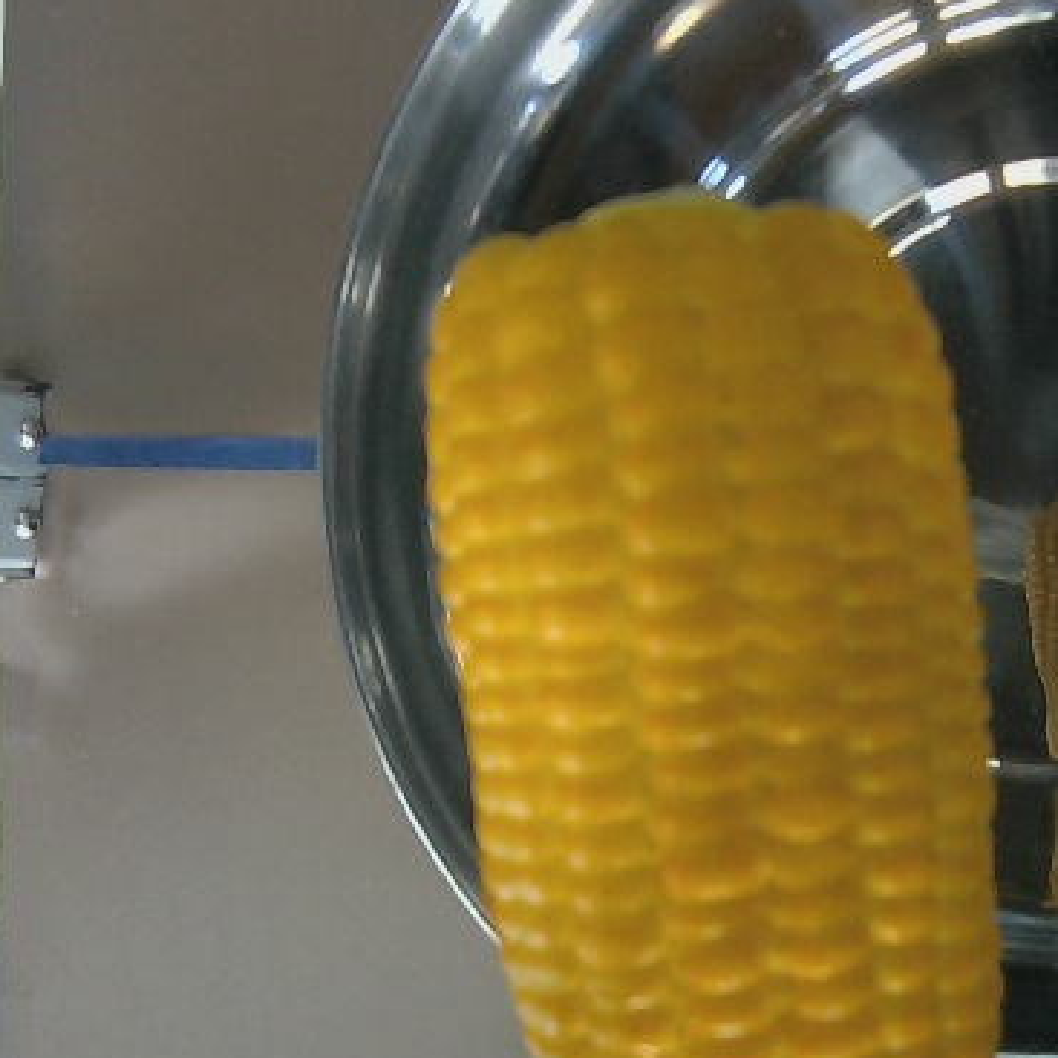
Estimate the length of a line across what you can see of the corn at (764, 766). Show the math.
Physical span ≈ 4.4 cm
Opposite edges: (477, 802), (986, 739)
Apparent span = sqrt((986 - 477)^2 + (802 - 739)^2) = 513 px
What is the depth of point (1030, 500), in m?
0.312
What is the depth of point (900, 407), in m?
0.108
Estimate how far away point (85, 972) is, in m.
0.477
